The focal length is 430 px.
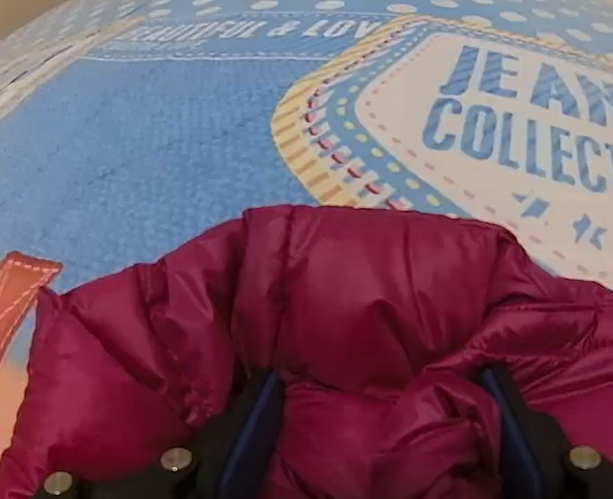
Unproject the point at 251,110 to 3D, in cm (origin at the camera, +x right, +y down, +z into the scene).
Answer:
(-3.2, -7.7, 22.8)

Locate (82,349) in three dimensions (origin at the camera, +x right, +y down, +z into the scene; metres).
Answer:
(-0.059, 0.025, 0.097)

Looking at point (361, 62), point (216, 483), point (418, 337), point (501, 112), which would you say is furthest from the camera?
point (361, 62)

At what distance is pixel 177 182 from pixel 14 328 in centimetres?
9.8

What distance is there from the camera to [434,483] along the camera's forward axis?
7.7 cm

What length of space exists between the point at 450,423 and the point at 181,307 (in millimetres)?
73

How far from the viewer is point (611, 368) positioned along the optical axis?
93 mm

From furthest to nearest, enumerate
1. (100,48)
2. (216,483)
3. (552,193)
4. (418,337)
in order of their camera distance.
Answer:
(100,48)
(552,193)
(418,337)
(216,483)

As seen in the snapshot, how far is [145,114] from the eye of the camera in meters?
0.24

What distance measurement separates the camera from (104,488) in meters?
0.07

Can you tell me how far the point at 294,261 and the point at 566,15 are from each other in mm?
481

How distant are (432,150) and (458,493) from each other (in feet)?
0.51

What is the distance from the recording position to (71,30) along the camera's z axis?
482 millimetres

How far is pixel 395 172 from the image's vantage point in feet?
0.60

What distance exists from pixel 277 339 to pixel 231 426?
0.03m

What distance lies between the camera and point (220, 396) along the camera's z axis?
10.4 centimetres

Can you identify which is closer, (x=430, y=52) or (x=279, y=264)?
(x=279, y=264)

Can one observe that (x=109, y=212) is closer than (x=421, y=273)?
No

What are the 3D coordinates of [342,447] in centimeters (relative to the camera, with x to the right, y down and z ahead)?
(0.7, 4.7, 9.2)

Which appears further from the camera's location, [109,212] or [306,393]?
[109,212]

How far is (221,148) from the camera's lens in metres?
0.21

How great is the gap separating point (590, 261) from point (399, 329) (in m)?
0.10

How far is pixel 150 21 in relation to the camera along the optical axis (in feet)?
1.35
